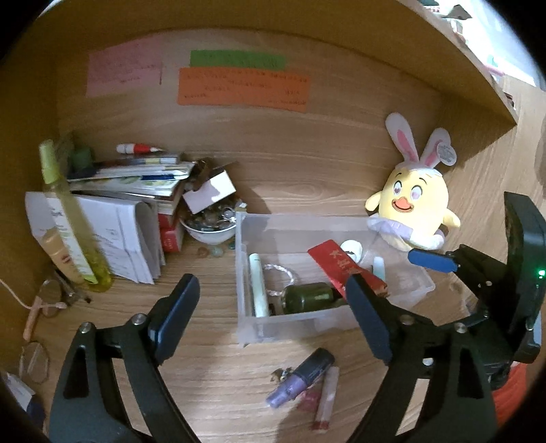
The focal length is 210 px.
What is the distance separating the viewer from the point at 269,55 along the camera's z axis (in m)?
0.25

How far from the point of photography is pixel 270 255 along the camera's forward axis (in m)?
0.34

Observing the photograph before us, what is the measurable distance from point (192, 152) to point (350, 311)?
323 millimetres

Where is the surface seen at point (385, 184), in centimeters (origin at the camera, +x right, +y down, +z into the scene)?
(26.2, -8.4, 43.5)

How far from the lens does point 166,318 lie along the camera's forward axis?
0.233 feet

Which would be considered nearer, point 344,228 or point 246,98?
point 246,98

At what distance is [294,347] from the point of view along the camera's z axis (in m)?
0.22

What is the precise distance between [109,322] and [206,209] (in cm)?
22.4

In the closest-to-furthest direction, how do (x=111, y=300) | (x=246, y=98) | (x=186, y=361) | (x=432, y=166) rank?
(x=186, y=361)
(x=111, y=300)
(x=246, y=98)
(x=432, y=166)

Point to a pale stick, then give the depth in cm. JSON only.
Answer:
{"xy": [326, 392], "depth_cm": 16.5}

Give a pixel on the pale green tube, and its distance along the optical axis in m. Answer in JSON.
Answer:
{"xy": [258, 285], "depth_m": 0.259}

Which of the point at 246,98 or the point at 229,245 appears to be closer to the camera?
the point at 246,98

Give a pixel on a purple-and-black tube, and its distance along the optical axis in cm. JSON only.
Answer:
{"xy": [300, 378], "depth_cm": 16.6}

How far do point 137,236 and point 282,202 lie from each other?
279 mm

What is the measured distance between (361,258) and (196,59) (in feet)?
1.36

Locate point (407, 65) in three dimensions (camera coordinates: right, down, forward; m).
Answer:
(0.245, -0.282, 0.240)

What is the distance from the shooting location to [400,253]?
0.961ft

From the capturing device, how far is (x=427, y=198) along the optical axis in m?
0.30

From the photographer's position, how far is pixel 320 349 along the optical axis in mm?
197

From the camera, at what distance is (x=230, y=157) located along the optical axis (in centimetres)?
33.8

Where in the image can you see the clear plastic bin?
(273, 327)
